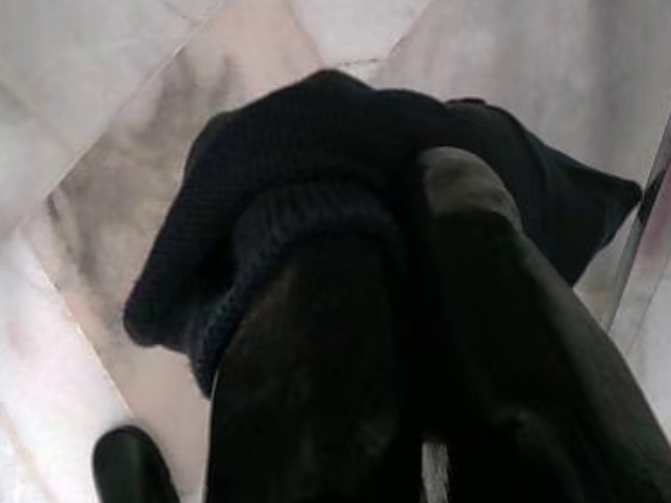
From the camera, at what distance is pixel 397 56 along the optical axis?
656 millimetres

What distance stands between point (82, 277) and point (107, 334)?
0.203 feet

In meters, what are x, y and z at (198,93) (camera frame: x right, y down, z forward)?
(-0.132, -0.153, 0.690)

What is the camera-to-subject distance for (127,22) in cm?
70.8

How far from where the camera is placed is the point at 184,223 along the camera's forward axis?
0.083 meters

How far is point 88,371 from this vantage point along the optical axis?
27.37 inches

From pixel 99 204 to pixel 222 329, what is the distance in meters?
0.669

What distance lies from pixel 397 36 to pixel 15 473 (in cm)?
55.4

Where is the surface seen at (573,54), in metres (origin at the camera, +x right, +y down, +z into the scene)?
(0.206, -0.171, 0.631)

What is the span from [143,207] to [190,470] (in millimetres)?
248

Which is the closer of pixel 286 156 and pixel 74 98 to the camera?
pixel 286 156

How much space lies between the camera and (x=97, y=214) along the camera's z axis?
2.305ft

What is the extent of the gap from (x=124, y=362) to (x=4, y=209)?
205 millimetres

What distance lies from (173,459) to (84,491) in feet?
0.317

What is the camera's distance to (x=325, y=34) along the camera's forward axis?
0.669 metres

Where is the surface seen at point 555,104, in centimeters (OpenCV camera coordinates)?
(19.0, -12.8, 63.3)

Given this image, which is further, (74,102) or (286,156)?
(74,102)

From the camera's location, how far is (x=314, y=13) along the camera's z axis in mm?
671

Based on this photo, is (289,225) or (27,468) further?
(27,468)

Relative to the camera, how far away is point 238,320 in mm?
73

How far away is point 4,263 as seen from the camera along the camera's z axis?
719 mm
